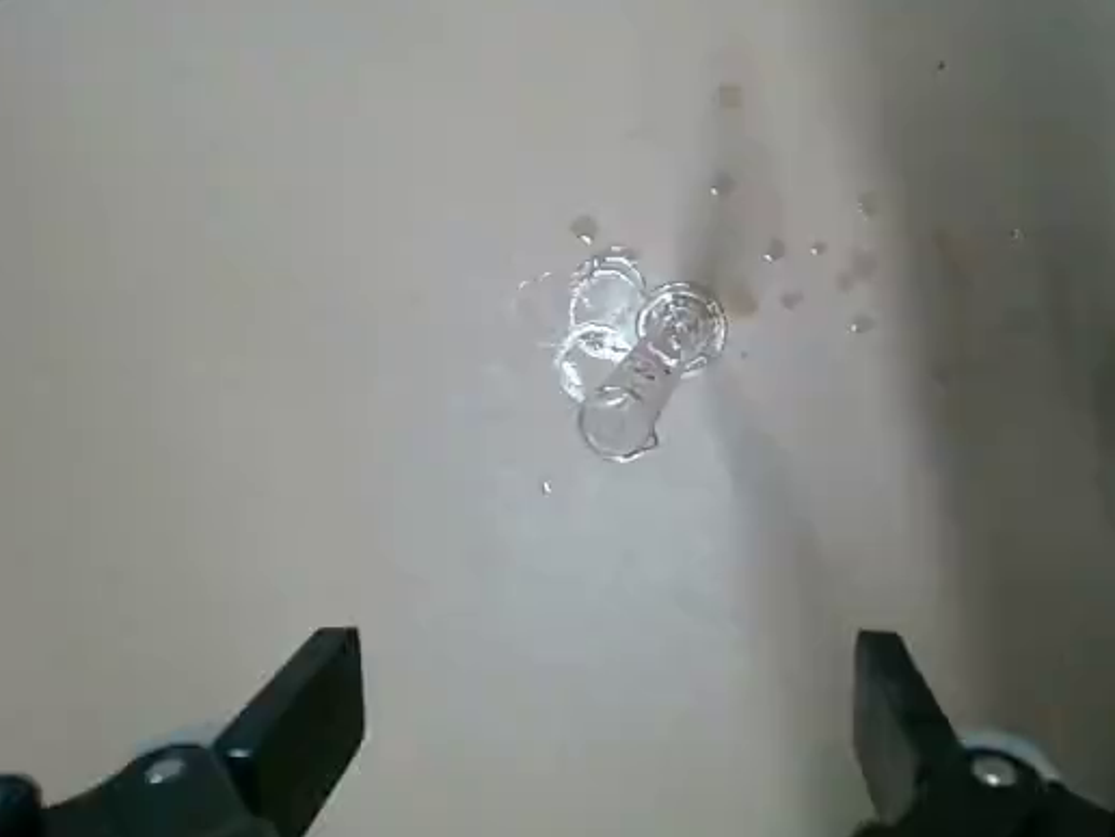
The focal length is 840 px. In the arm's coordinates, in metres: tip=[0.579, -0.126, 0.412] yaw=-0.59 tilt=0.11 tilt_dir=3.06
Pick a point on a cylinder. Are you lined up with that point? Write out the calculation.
Cylinder: pixel (632, 364)
Spot straight below the gripper: (715, 335)
Gap right in the image ≈ -0.057 m
Gap up in the image ≈ -0.020 m
Image right, in the arm's axes = (cos(yaw), sin(yaw)) = (cos(-0.59), sin(-0.59)) = (0.831, -0.556)
Image up, in the arm's axes = (-sin(yaw), cos(yaw)) = (0.556, 0.831)
Move = gap right * image right + gap up * image up = -0.057 * (0.831, -0.556) + (-0.020) * (0.556, 0.831) = (-0.058, 0.015) m
Goal = tip + move = (0.579, -0.126) + (-0.058, 0.015) = (0.521, -0.111) m
Distance to move = sqrt((-0.058)^2 + 0.015^2) = 0.060 m
Lined up (within 0.02 m)? 0.060 >= 0.02, so no
